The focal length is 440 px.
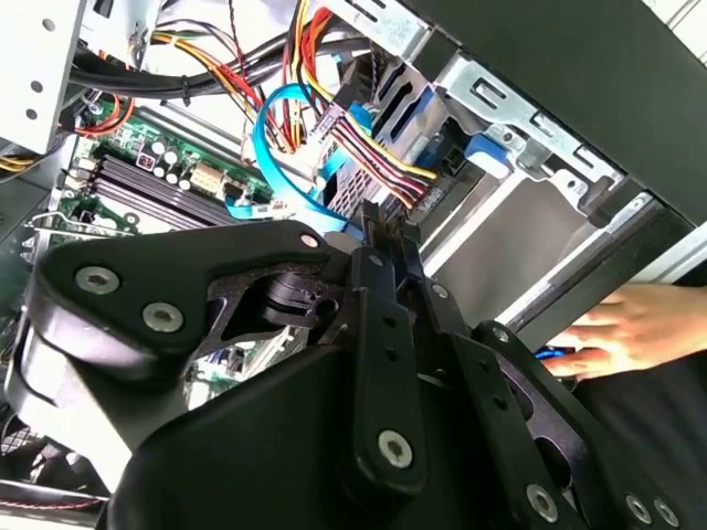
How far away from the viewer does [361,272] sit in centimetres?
11.2

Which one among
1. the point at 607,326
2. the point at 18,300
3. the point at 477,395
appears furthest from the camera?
the point at 607,326

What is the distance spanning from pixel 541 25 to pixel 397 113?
94 millimetres

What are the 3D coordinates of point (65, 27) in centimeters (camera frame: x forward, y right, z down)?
(12.6, -8.3, -6.9)

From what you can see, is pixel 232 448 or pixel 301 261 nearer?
pixel 232 448

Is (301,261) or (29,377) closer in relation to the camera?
(29,377)

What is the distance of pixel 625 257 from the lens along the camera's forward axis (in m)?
0.18

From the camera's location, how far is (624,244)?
175 mm

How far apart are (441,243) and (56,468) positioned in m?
0.34

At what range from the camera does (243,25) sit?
0.27 meters

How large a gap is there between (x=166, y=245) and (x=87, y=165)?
0.25 m

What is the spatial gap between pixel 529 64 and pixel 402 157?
0.06 metres

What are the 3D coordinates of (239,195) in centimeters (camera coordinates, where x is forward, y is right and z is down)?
(31.3, -8.1, -4.8)

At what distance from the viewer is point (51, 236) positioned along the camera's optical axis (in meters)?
0.32

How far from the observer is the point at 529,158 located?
6.67 inches

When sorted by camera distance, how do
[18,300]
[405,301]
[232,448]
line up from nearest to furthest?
[232,448], [405,301], [18,300]

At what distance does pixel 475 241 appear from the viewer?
0.28 metres

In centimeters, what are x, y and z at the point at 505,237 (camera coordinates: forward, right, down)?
(25.6, 9.0, -1.5)

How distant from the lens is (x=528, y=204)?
9.81 inches

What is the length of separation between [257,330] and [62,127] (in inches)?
8.73

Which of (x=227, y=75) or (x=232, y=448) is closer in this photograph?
(x=232, y=448)

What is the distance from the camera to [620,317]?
0.41m

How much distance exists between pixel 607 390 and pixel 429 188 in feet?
1.96
